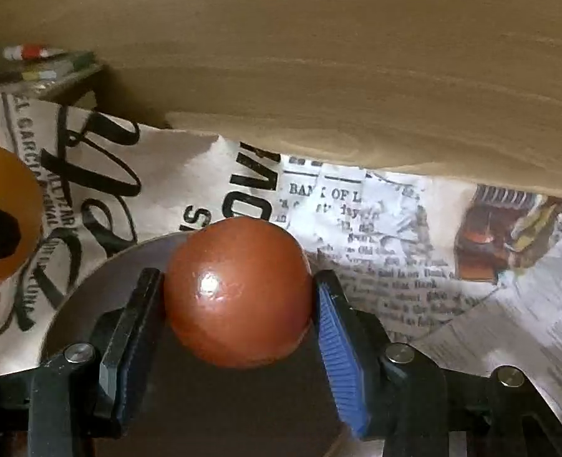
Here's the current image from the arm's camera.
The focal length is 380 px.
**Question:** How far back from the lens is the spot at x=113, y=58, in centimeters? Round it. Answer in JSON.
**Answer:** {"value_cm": 30}

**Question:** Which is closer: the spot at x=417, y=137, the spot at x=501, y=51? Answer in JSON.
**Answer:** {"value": "spot at x=501, y=51"}

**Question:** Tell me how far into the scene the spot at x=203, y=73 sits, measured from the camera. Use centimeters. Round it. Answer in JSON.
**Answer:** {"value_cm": 30}

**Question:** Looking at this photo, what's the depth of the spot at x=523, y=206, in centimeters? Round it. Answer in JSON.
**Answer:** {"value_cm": 29}

